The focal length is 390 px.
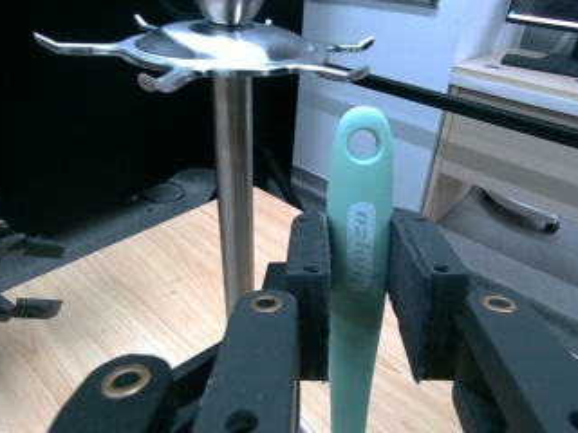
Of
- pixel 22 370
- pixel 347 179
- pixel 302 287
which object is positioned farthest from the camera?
pixel 22 370

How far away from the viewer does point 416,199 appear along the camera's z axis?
1611 mm

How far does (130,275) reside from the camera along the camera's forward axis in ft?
2.02

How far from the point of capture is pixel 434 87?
4.470 ft

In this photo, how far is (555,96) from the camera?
1.11 m

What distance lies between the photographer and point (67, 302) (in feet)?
1.88

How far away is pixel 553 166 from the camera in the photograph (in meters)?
1.23

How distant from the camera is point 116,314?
21.71 inches

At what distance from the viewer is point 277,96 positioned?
68.12 inches

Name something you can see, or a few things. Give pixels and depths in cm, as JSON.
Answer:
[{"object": "steel hanging rack", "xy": [228, 136], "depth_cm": 18.2}, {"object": "utensil", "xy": [360, 224], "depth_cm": 9.9}]

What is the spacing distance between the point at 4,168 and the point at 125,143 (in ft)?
1.38

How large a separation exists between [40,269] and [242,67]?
156.5 centimetres

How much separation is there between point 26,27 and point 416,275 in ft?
5.08

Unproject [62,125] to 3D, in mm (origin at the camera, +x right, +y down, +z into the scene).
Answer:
(-796, -323, 1454)

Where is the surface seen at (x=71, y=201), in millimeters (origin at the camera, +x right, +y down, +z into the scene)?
(-837, -59, 1590)

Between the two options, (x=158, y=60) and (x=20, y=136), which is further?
(x=20, y=136)

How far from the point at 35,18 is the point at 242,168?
4.686 ft

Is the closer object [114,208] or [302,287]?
[302,287]
